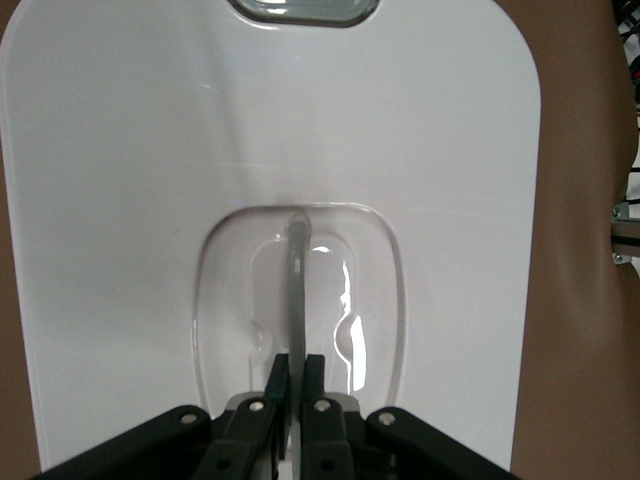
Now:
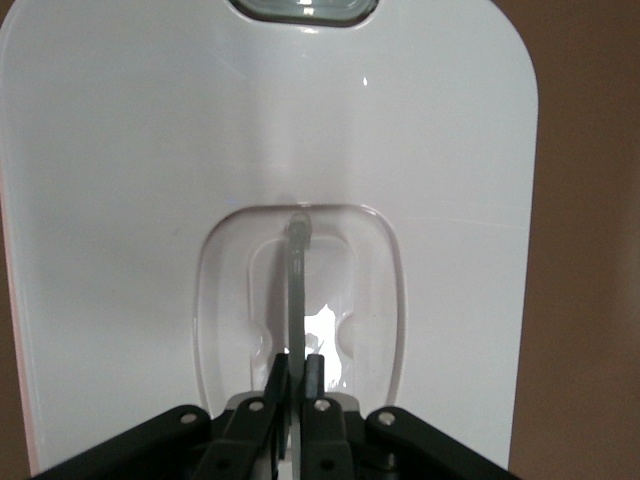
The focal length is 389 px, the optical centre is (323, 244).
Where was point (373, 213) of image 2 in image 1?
moved
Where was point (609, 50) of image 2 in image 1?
hidden
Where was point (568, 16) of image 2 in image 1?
hidden
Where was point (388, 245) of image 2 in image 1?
moved
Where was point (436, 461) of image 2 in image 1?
on the gripper
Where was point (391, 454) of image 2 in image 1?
on the gripper
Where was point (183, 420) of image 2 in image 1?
on the gripper
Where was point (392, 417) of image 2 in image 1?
on the gripper
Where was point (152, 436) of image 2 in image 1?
on the gripper
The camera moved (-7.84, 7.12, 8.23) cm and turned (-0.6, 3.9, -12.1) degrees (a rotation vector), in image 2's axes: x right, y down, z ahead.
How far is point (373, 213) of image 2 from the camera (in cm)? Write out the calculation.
In image 1: it moved, so can't triangulate
Estimated depth ≈ 18.6 cm
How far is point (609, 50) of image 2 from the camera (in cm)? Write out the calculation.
In image 1: hidden, so can't triangulate
Estimated depth ≈ 39.0 cm
